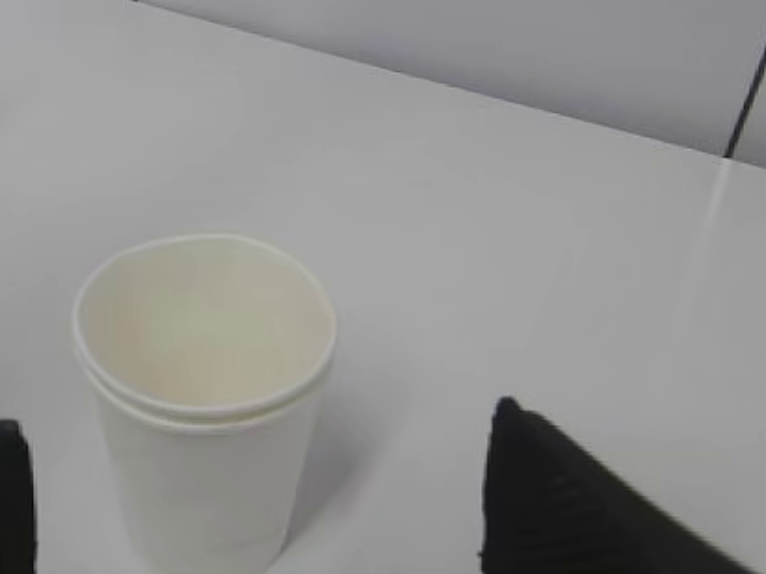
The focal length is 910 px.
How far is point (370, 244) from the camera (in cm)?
46.0
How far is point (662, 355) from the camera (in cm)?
41.1
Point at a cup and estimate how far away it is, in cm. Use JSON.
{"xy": [205, 331], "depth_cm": 30.0}
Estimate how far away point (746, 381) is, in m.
0.40
